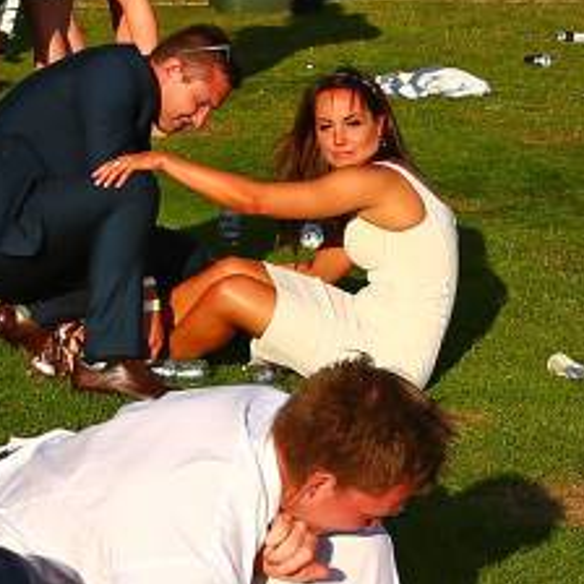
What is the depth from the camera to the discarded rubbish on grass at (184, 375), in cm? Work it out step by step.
Edges: (152, 371), (209, 374)
Actual size across the line of sight ≈ 20.1 cm
Apparent size = sqrt((209 - 152)^2 + (374 - 371)^2) = 57 px
Focal length ≈ 2060 px
Distance = focal length * actual size / apparent size = 2060 * 20.1 / 57 = 726.4 cm
